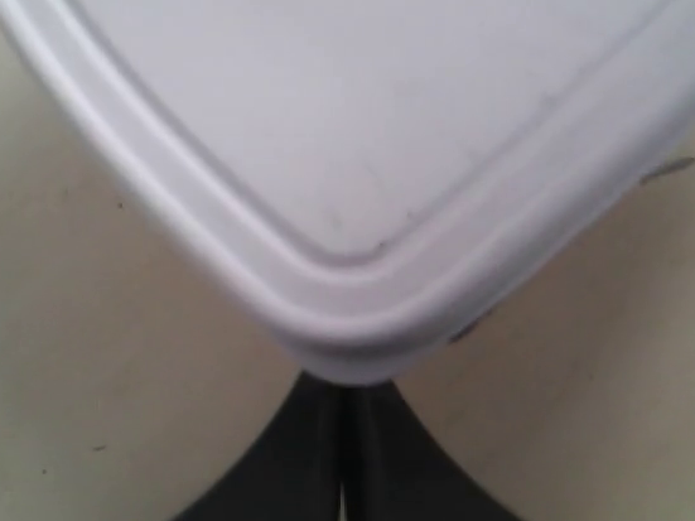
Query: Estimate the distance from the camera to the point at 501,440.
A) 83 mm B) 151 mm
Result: B)
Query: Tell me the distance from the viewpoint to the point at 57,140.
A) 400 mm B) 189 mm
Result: B)
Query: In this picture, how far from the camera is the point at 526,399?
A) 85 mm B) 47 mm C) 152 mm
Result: C)
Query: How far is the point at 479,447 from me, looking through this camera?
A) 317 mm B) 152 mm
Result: B)
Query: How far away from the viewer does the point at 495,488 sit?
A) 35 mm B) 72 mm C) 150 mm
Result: C)
